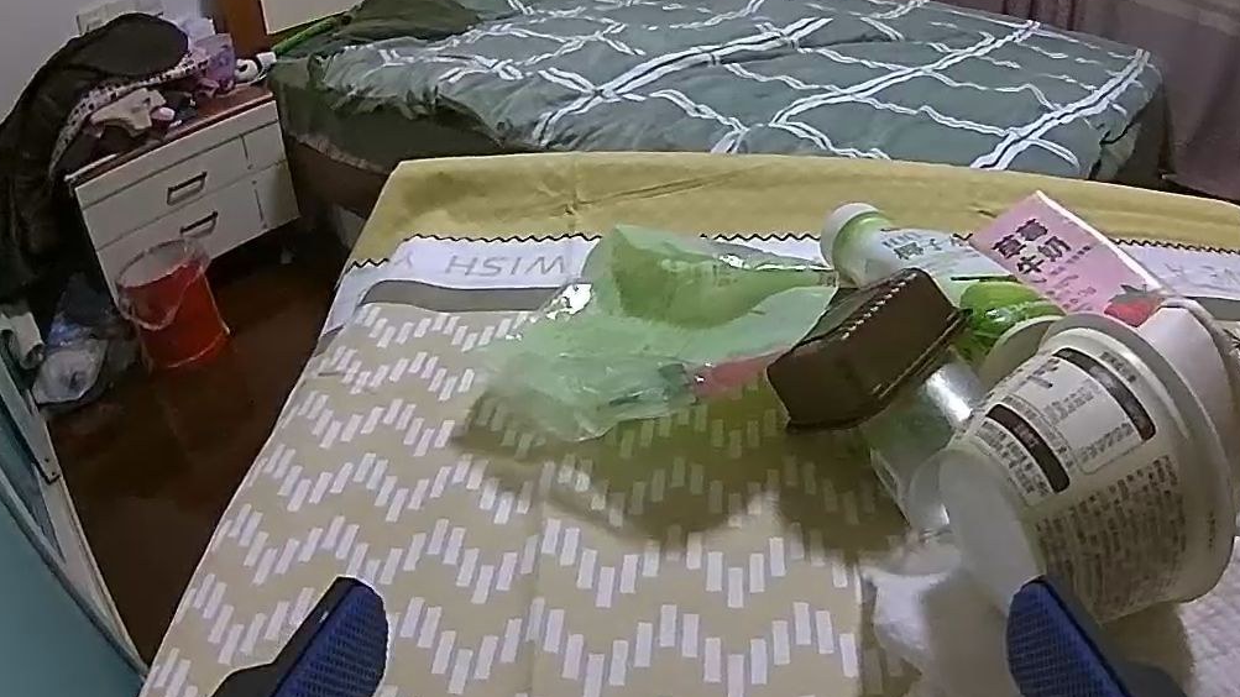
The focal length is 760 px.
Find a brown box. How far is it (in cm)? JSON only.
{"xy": [867, 352], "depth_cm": 25.5}
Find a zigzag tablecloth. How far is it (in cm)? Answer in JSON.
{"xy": [569, 630], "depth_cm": 22.8}
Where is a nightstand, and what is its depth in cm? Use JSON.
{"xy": [184, 183], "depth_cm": 152.5}
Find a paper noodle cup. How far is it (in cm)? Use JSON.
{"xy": [1100, 467], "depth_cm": 16.3}
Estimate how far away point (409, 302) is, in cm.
37.5
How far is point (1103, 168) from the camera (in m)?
1.176
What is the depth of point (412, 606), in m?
0.234
